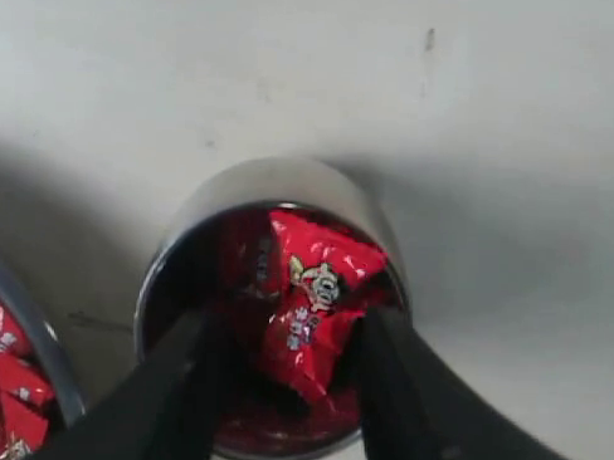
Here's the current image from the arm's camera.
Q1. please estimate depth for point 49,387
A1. approximately 19.7 cm

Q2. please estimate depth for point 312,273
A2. approximately 17.4 cm

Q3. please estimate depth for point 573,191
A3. approximately 21.6 cm

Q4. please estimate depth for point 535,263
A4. approximately 22.3 cm

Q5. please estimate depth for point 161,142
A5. approximately 21.3 cm

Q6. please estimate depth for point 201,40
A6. approximately 20.5 cm

